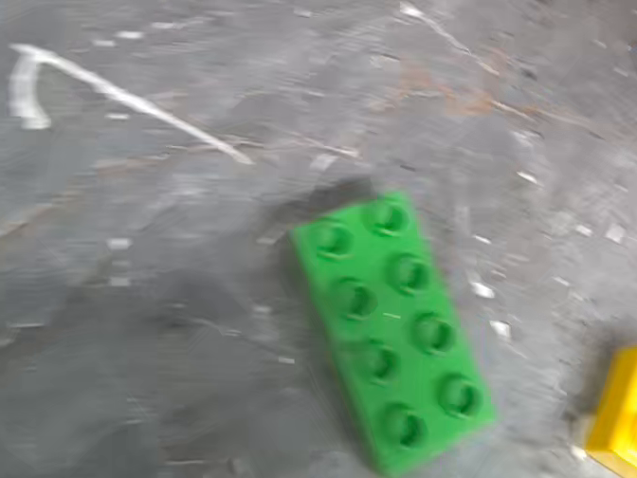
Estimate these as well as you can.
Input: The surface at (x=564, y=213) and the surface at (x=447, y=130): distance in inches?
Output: around 1.9 in
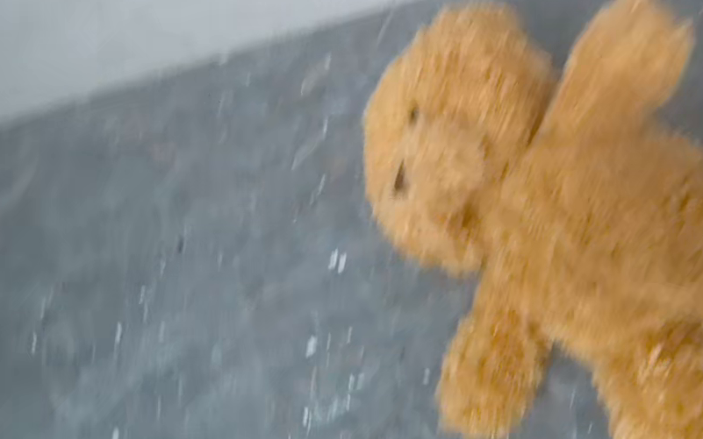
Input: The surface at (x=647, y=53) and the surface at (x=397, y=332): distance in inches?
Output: around 8.5 in
